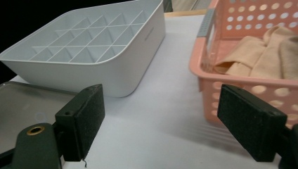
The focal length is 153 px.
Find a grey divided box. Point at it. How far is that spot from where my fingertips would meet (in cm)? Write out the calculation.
Where the fingertips would meet: at (160, 93), depth ≈ 11.2 cm
Grey divided box: at (122, 70), depth ≈ 21.4 cm
Forward = object depth − fingertip depth = 21.4 − 11.2 = 10.2 cm
Right of the fingertips ≈ -4.5 cm
Down from the fingertips ≈ -2.6 cm
Distance = √(forward² + right² + down²) = √(10.2² + (-4.5)² + (-2.6)²) = 11.4 cm
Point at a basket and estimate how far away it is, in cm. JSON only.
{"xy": [211, 81], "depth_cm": 13.4}
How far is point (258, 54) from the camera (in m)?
0.196
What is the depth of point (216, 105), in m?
0.156
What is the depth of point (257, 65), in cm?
19.0
